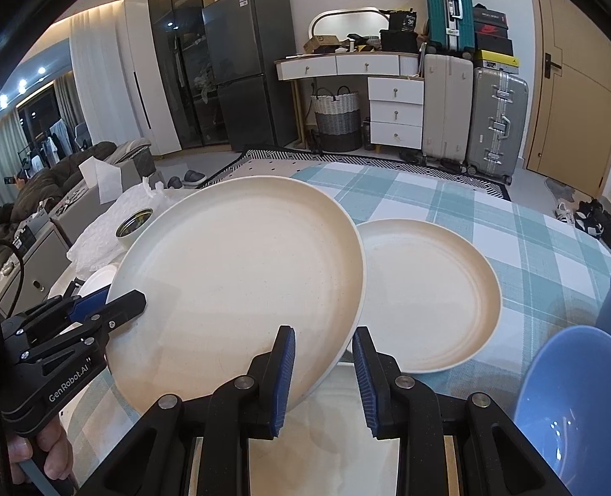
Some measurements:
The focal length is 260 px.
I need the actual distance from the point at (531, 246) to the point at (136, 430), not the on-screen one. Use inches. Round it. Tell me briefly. Measured point to point, the point at (531, 246) and the point at (136, 430) are 18 inches apart.
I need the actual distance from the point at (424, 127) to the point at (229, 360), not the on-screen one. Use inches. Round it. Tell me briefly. Measured point to point, the point at (424, 127) and the point at (229, 360) are 72 inches apart.
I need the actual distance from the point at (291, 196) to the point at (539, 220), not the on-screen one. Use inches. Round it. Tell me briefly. Measured point to point, the point at (291, 196) and the point at (539, 220) are 18 inches apart.
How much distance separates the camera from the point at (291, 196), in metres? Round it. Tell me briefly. The camera sees the point at (291, 196) at a depth of 0.19 metres.
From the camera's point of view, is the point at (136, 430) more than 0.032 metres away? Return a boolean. true
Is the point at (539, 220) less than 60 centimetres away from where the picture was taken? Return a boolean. true
